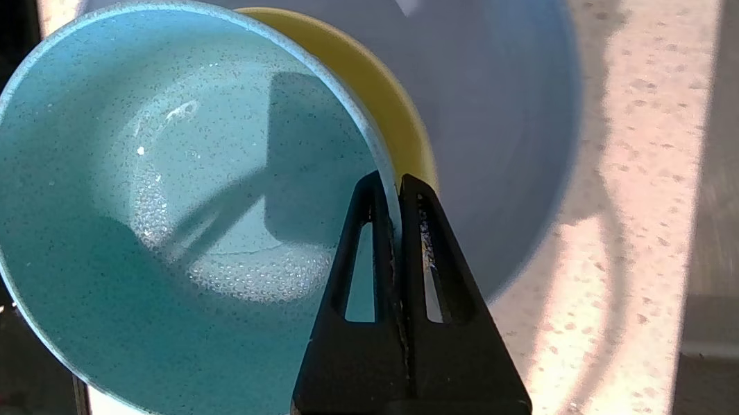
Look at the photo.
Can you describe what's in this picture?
A black gripper holds the rim of a speckled light-blue bowl with some bubbly liquid in it, above a yellow round item and a larger grey-blue dish on a speckled surface.

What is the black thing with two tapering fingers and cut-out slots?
It's the gripper.

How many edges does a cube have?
Twelve edges.

Depth of the grey-blue plate at pixel x=496, y=125 from the viewer? No need to be exact.
18 cm.

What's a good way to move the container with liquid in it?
Keep it level and move slowly.

